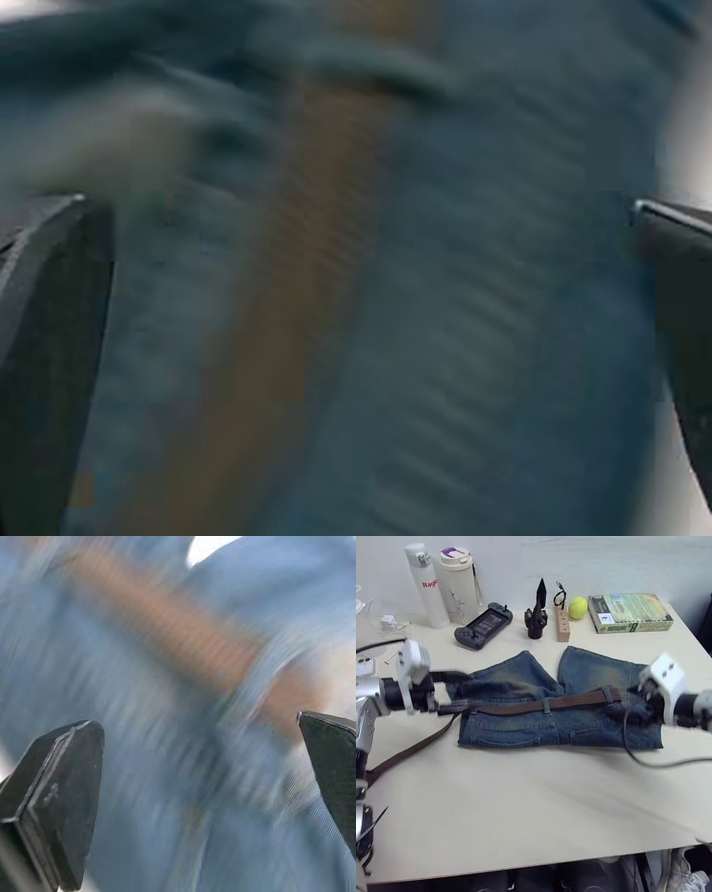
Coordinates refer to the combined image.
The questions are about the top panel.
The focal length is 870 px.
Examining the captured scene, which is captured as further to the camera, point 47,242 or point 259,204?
point 259,204

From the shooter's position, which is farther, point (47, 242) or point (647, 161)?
point (647, 161)

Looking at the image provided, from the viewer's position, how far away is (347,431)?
0.680ft

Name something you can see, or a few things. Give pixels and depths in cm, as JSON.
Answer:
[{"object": "belt", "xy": [305, 227], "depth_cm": 24.3}]

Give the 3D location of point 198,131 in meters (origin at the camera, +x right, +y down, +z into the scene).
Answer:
(-0.049, -0.042, 0.264)

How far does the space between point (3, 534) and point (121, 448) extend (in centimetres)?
14.1

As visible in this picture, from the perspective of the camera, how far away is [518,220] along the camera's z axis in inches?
9.69

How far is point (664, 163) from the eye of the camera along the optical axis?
0.266 metres

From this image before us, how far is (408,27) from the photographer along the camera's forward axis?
0.294m

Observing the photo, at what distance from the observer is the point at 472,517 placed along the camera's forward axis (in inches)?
7.65

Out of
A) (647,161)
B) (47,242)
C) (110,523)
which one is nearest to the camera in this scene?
(47,242)

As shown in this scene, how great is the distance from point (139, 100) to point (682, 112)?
17.5 centimetres

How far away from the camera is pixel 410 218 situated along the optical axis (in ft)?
0.813

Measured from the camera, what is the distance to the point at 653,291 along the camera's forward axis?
0.327 ft

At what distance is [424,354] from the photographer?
22.1cm

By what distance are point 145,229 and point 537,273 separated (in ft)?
0.355

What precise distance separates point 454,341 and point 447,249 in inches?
1.18

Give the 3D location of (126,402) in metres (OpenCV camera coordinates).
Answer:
(-0.056, 0.032, 0.207)
